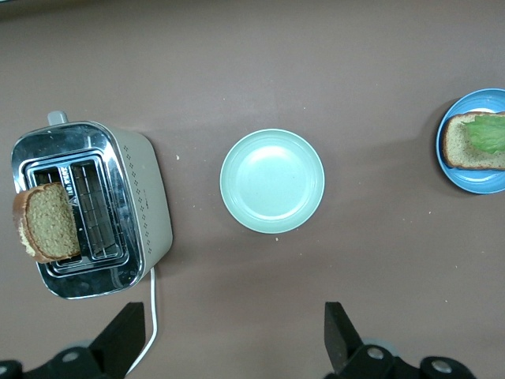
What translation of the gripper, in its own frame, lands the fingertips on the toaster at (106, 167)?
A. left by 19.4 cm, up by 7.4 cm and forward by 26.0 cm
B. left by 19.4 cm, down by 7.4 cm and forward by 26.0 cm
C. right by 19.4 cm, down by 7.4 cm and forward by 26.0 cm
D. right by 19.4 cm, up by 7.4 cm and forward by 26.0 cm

A.

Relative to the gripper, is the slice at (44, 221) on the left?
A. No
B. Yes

B.

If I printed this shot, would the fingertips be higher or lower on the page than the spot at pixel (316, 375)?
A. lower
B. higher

B.

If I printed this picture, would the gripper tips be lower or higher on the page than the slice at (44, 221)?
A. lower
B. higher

A.

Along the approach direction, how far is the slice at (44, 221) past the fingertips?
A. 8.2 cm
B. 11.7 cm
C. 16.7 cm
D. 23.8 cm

D.

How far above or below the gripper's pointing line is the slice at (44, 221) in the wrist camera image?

Up by 0.3 cm.

